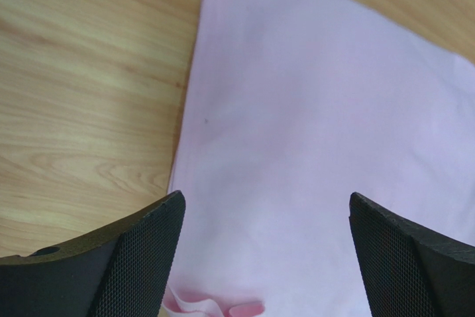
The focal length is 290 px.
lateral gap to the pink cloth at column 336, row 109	7.1 cm to the right
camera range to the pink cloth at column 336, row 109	29.6 cm
